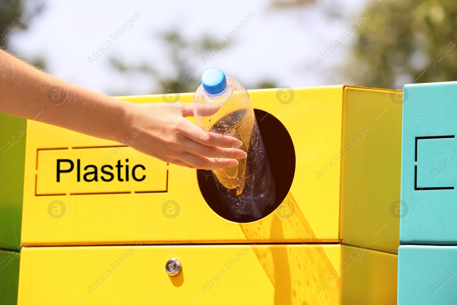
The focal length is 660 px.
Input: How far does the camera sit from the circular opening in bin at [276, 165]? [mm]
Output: ~910 mm.
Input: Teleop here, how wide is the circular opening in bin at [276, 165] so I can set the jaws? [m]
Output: ~0.14 m.
